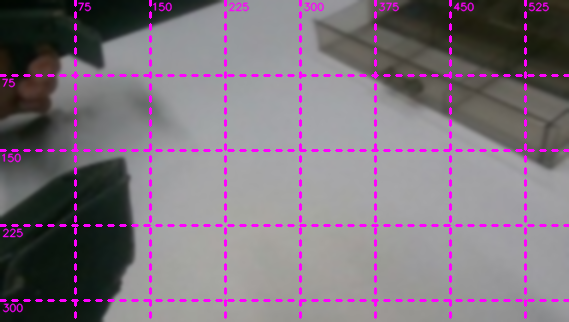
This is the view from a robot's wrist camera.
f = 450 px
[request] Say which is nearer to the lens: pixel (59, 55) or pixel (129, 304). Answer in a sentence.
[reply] In the depth comparison of pixel (59, 55) and pixel (129, 304), the closer one is pixel (129, 304).
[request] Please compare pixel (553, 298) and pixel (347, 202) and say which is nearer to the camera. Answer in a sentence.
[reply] Comparing pixel (553, 298) with pixel (347, 202), the nearer to the camera is pixel (553, 298).
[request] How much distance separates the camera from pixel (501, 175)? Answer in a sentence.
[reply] The camera's distance to pixel (501, 175) comes out to 0.253 meters.
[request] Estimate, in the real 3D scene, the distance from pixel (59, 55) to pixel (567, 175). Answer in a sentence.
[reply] Pixel (59, 55) and pixel (567, 175) are 0.355 meters apart.
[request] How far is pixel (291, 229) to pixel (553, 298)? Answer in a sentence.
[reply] The estimated distance from pixel (553, 298) to pixel (291, 229) is 0.130 meters.
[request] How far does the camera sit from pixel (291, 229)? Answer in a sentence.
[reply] The image puts pixel (291, 229) at a depth of 0.252 meters.
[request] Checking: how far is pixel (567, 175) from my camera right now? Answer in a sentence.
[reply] From the lens, pixel (567, 175) is about 0.243 meters away.
